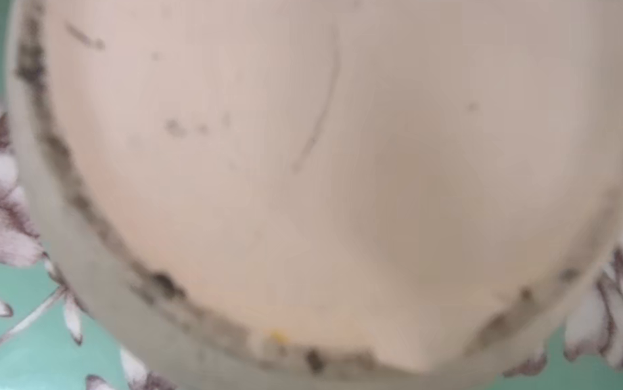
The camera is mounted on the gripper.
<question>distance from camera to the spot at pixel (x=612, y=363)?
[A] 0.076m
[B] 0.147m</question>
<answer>[B] 0.147m</answer>
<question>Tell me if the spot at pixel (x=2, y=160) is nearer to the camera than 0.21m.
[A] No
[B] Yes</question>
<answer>[B] Yes</answer>
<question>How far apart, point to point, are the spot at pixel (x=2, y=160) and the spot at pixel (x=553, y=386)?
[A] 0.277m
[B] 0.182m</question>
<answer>[B] 0.182m</answer>
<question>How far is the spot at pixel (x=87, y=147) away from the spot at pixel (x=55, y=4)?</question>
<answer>0.015m.</answer>
